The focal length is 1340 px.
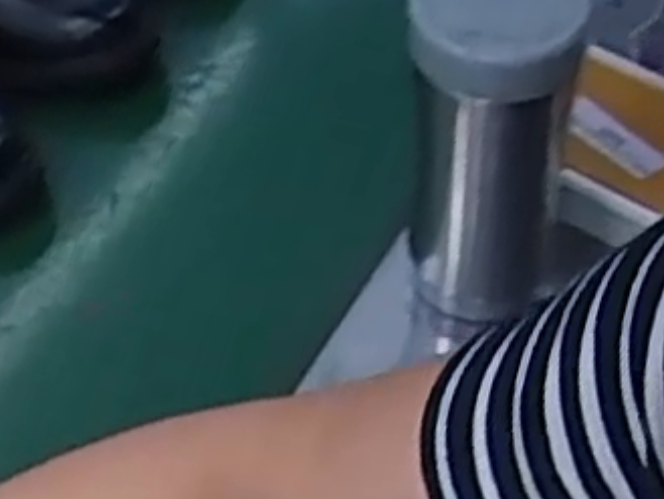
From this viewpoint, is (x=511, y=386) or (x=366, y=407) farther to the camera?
(x=366, y=407)

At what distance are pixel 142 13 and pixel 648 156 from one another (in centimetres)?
31.1

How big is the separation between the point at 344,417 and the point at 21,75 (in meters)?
0.38

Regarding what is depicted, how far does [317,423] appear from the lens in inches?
17.29

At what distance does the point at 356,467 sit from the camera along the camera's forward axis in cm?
43.2

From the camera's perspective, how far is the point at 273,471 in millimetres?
434

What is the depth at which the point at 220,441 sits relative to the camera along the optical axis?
44.0cm

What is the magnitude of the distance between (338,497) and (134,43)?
0.41m

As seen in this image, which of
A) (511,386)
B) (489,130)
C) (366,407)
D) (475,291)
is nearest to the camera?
(511,386)

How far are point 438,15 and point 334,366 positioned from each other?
0.721 feet

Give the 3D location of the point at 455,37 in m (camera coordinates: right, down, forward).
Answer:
(0.047, -0.081, 0.514)

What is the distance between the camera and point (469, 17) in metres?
0.52

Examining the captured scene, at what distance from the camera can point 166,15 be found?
0.79 metres

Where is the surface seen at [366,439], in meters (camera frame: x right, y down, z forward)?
(0.011, 0.061, 0.432)

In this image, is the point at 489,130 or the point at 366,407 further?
the point at 489,130

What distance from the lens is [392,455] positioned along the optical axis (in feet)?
1.42

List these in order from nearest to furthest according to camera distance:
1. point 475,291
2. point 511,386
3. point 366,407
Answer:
point 511,386
point 366,407
point 475,291

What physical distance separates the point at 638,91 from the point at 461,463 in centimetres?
35.8

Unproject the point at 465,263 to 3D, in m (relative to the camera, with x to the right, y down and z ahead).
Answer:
(0.061, 0.007, 0.612)

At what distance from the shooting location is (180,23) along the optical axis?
2.616ft

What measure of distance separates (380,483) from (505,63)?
172 mm

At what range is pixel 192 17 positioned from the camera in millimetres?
803
